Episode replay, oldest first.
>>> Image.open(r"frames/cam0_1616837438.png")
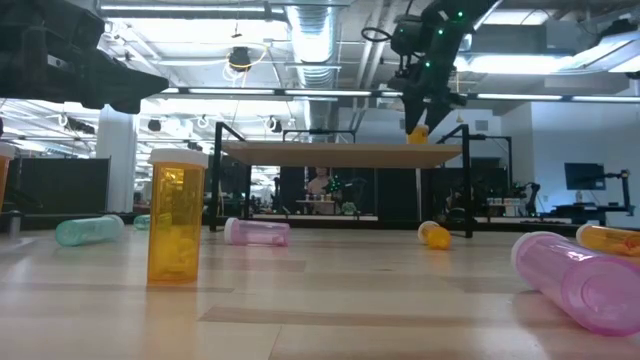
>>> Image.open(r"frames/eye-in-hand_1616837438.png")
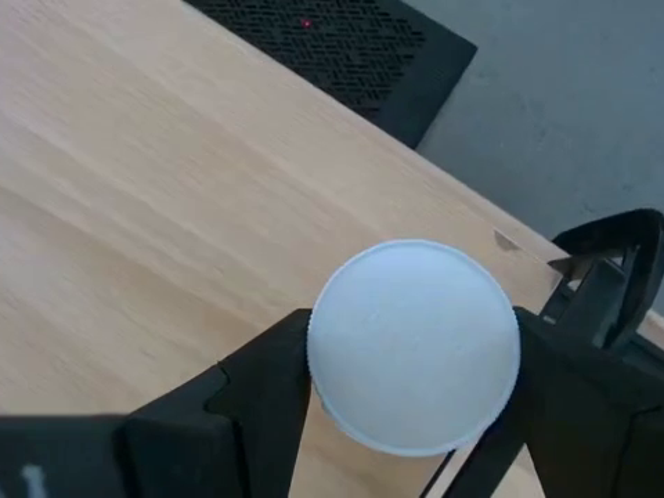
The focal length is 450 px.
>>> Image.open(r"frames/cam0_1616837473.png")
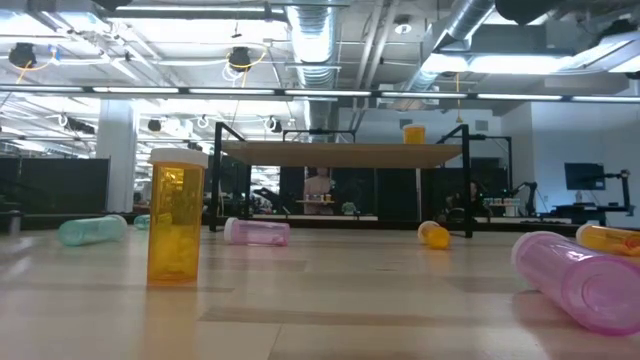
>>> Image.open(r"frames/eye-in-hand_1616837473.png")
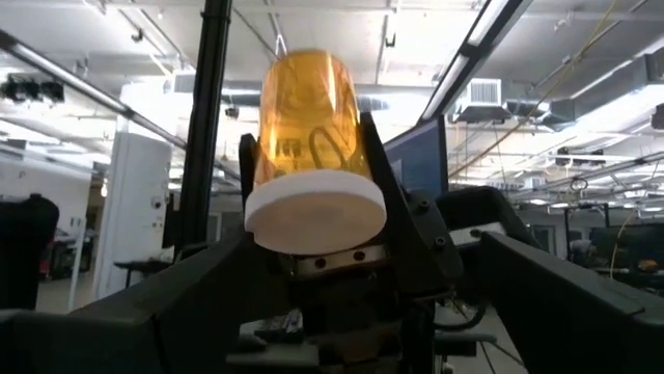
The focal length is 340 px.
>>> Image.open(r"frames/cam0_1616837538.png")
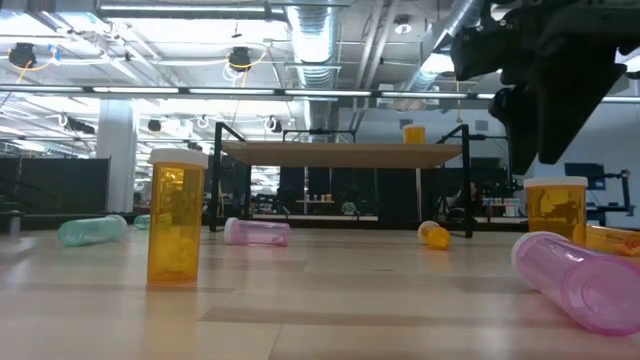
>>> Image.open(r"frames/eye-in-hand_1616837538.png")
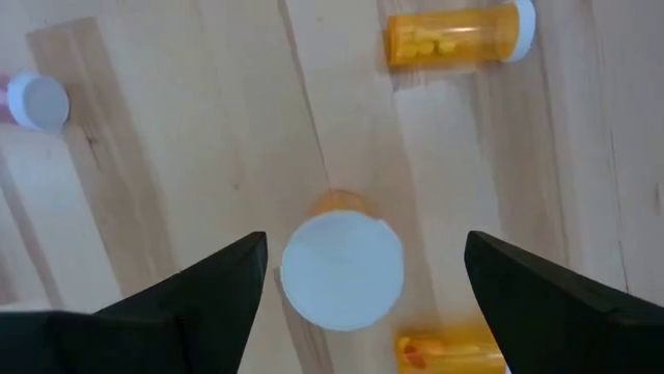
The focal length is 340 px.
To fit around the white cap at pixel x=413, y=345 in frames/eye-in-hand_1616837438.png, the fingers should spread 1.7 inches.
